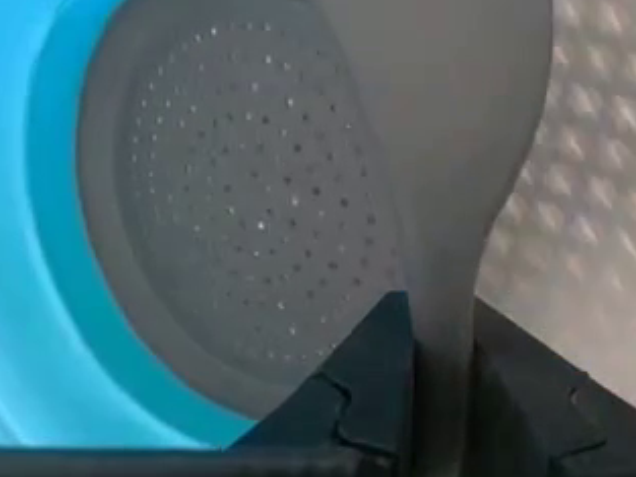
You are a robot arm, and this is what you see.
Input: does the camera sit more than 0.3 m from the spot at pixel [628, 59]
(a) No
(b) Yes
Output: a
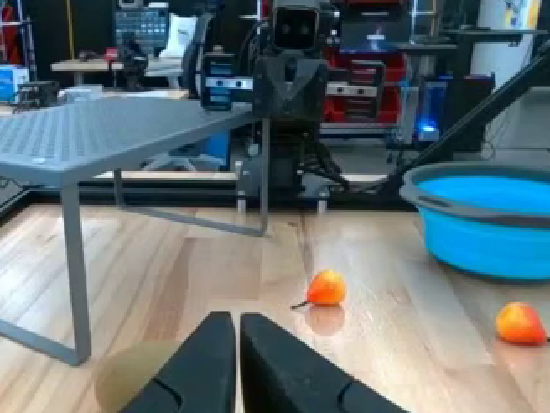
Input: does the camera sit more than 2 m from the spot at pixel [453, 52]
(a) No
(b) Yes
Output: b
